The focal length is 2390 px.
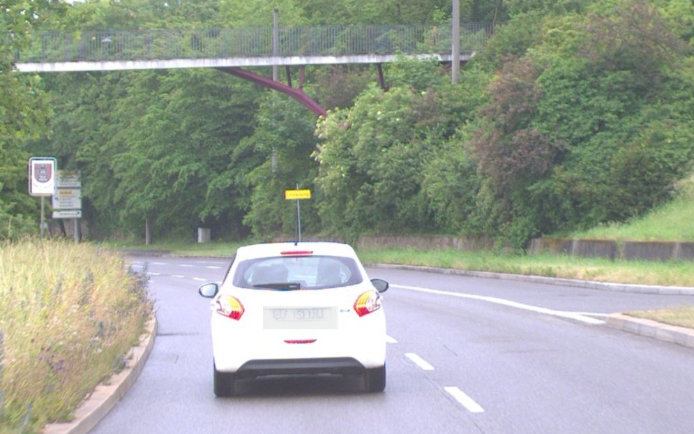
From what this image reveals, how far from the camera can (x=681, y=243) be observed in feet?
183

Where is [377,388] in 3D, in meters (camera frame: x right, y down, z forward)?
(0.30, 1.65, 23.16)

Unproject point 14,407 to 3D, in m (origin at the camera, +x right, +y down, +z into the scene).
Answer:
(-2.07, 1.18, 14.96)

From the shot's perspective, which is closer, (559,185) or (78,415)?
(78,415)

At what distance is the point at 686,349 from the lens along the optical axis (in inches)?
1077

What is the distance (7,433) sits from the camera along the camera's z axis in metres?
14.8

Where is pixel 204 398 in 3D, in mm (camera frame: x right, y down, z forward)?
(-1342, 1689, 22509)

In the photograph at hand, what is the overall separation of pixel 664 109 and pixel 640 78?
1.34 metres

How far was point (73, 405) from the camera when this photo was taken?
1858 cm

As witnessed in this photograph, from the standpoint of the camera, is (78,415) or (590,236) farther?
(590,236)

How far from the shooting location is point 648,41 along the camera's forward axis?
68502mm

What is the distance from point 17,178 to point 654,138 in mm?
17765

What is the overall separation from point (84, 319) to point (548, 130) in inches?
1791

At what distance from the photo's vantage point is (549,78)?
226ft

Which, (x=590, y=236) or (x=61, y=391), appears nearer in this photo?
(x=61, y=391)

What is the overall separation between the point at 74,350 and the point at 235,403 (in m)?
1.87

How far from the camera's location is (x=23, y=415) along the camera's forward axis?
577 inches

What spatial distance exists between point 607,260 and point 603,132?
40.8 feet

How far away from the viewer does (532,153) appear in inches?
2653

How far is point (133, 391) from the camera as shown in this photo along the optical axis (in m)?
22.4

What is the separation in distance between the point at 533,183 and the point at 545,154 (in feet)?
14.7
